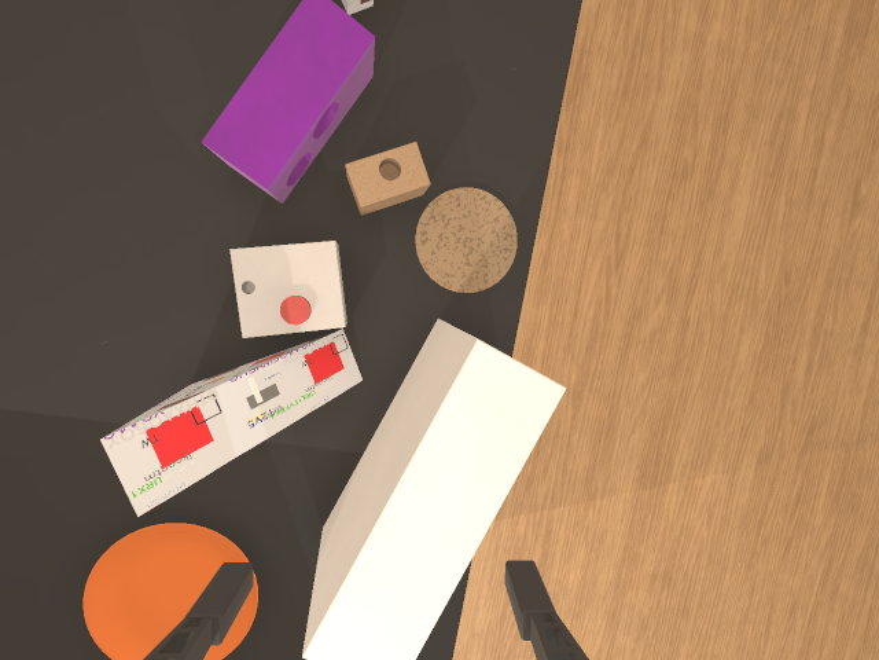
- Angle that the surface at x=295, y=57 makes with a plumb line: 90 degrees
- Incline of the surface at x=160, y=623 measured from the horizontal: 0 degrees
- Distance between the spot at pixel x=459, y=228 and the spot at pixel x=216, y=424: 271mm
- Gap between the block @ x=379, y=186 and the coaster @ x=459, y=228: 10mm
